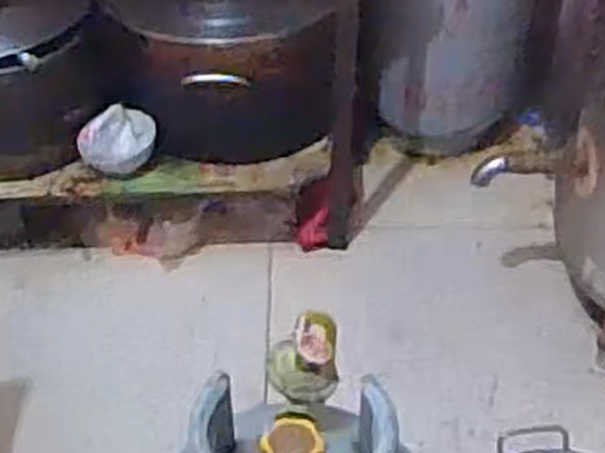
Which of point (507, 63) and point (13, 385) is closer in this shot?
point (13, 385)

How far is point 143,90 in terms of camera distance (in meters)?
1.674

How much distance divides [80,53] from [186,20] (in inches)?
7.94

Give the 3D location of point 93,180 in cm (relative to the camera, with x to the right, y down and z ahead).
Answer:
(-37.0, -8.0, 173.0)

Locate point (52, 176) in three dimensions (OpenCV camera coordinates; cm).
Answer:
(-43.7, -8.6, 170.1)

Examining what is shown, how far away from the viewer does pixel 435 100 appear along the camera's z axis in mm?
1825

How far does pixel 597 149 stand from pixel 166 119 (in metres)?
0.672

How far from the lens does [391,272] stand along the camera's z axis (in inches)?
70.77

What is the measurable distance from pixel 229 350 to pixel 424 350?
0.328 m

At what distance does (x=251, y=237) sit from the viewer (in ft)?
5.986

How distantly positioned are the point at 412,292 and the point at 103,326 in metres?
0.550

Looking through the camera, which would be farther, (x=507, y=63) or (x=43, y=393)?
(x=507, y=63)

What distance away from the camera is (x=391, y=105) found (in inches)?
72.88

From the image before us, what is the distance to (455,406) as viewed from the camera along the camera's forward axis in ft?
5.244

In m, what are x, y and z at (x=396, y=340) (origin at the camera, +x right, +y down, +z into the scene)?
(0.158, 0.194, 1.649)

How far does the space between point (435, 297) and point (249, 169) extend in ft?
1.304

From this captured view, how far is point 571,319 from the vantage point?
5.530 ft

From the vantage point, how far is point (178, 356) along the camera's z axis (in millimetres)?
1667

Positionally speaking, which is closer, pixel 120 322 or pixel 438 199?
pixel 120 322

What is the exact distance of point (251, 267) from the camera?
1.768 m

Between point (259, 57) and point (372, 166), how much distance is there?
1.231 feet
